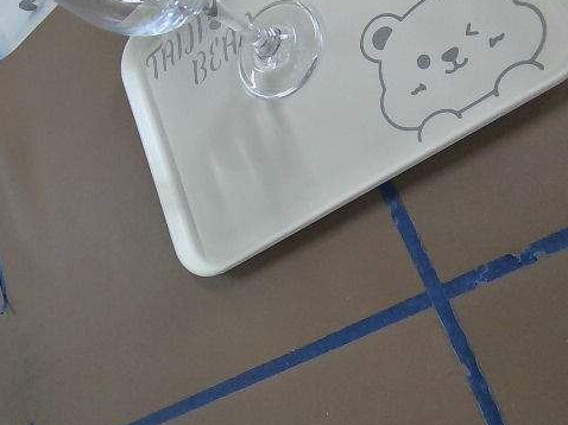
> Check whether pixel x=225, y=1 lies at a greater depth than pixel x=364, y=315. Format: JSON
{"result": true}
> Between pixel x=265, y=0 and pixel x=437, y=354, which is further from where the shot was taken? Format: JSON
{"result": "pixel x=265, y=0"}
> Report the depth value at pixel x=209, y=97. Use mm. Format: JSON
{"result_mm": 426}
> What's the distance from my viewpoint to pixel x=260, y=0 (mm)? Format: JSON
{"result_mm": 409}
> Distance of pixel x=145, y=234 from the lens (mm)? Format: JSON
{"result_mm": 452}
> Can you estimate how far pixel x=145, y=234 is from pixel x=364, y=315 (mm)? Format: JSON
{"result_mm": 202}
